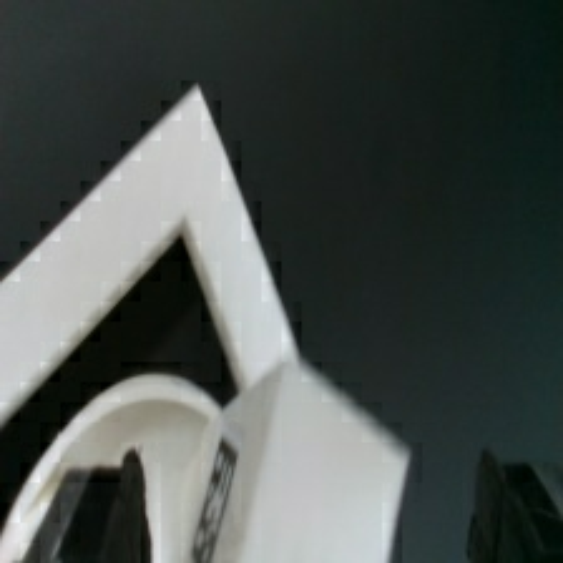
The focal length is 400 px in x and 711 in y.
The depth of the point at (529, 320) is 23.3 cm.
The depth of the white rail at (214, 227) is 15.1 cm.
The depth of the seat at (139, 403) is 14.2 cm.
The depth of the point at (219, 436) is 12.0 cm.
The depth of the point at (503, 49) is 23.5 cm.
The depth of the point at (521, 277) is 23.3 cm.
